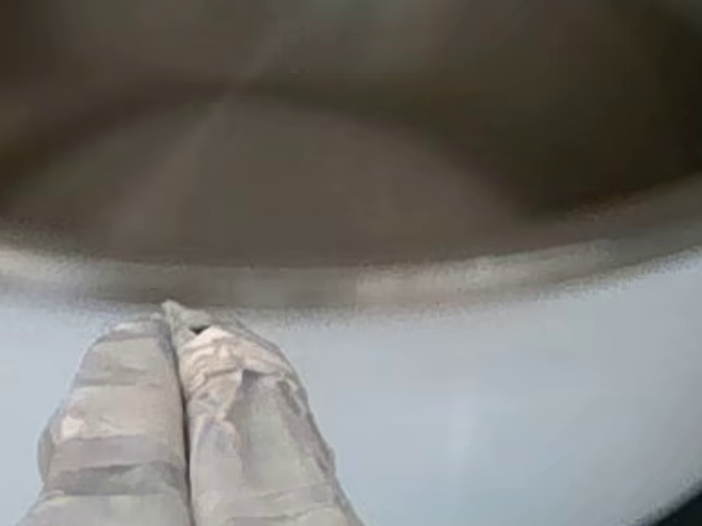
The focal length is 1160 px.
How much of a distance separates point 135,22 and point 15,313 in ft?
0.731

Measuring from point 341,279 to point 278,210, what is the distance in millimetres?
176

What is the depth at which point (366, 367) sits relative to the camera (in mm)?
189

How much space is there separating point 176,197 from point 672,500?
0.526ft

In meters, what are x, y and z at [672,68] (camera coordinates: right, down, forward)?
(0.086, -0.052, 0.354)

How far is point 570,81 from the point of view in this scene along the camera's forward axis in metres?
0.370

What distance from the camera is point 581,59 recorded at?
372mm

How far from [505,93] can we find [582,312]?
19.2cm

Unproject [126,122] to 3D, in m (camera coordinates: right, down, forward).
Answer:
(-0.072, -0.045, 0.367)

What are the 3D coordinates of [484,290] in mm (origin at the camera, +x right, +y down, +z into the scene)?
(18, 4, 175)

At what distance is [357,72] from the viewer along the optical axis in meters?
0.387

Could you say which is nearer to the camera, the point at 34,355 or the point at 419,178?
the point at 34,355

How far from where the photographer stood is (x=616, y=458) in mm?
233

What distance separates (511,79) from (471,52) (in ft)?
0.054

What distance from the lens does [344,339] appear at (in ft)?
0.601

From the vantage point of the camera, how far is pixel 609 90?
36.2 centimetres

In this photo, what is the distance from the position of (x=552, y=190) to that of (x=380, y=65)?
0.243ft

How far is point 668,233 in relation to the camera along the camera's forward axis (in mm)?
186

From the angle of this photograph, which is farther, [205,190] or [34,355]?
[205,190]

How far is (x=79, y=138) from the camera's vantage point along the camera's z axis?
1.178ft
